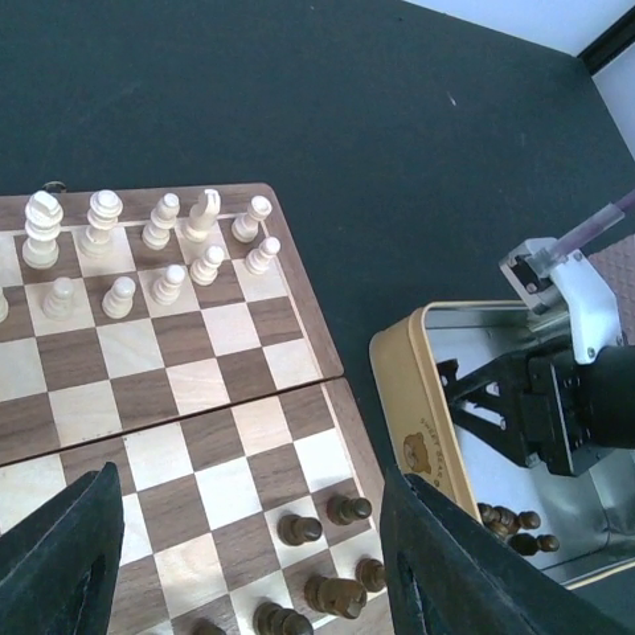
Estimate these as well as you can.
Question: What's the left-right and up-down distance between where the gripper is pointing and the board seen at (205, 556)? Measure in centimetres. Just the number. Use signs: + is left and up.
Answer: +2.4, -14.3

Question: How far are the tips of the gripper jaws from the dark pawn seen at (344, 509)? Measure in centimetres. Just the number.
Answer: 20.2

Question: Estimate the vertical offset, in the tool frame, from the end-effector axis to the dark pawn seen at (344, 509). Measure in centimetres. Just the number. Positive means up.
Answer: -14.0

